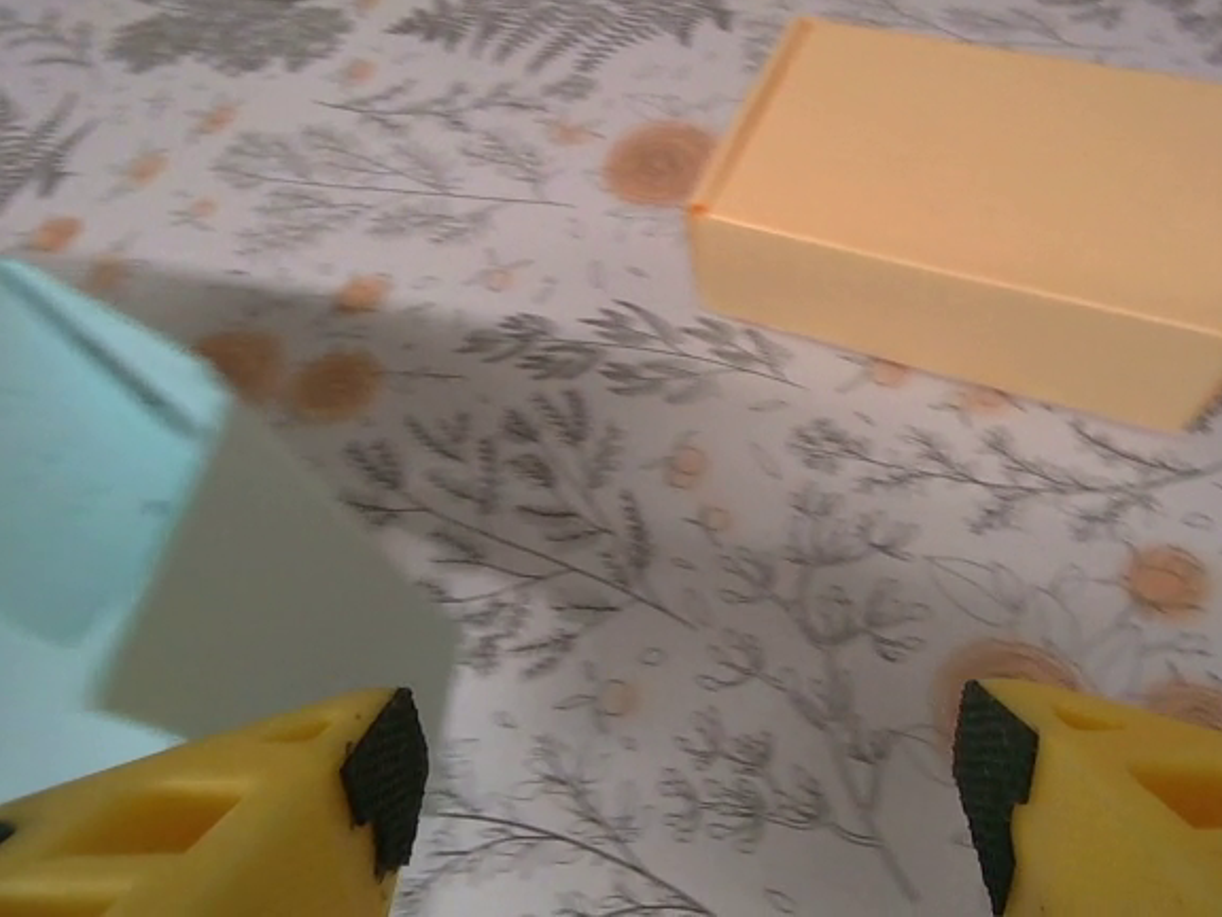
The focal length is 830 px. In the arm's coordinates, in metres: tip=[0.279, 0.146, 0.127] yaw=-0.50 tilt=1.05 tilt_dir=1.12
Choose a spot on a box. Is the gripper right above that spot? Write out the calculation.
Box: pixel (81, 451)
Where the gripper would land: (736, 849)
Error right in the picture ≈ -0.099 m
Error up in the picture ≈ 0.047 m
Picture right, in the arm's axes = (cos(yaw), sin(yaw)) = (cos(-0.50), sin(-0.50)) = (0.878, -0.479)
Picture up, in the arm's axes = (-sin(yaw), cos(yaw)) = (0.479, 0.878)
Move = error right × picture right + error up × picture up = -0.099 × (0.878, -0.479) + 0.047 × (0.479, 0.878) = (-0.064, 0.089) m
New position = tip + move = (0.279, 0.146) + (-0.064, 0.089) = (0.215, 0.235) m
Distance to move = √((-0.064)² + 0.089²) = 0.110 m
Lined up (within 0.02 m)? 0.110 ≥ 0.02, so no
